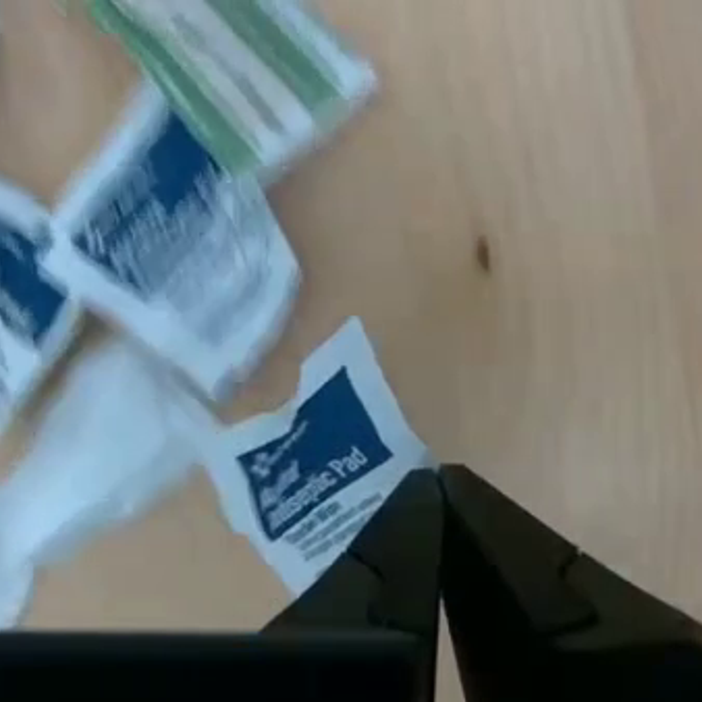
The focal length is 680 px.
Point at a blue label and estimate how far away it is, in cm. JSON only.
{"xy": [308, 472], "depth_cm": 14.7}
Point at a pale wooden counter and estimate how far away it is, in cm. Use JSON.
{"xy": [698, 250], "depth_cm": 13.0}
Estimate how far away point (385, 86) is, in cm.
12.5
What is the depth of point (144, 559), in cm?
15.9
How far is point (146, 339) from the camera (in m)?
0.138
